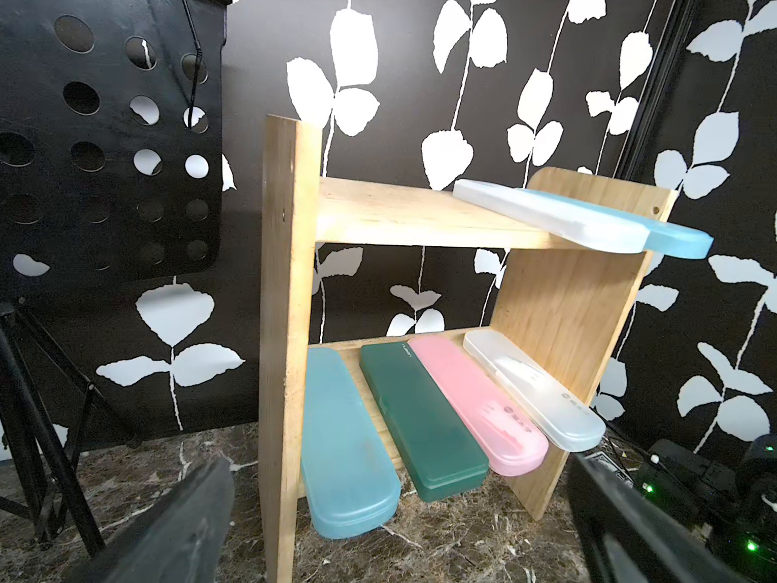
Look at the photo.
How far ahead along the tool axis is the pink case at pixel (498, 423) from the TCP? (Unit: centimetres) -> 20.2
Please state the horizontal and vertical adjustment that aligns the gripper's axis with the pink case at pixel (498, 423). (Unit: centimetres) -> 10.2 to the right, 20.5 down
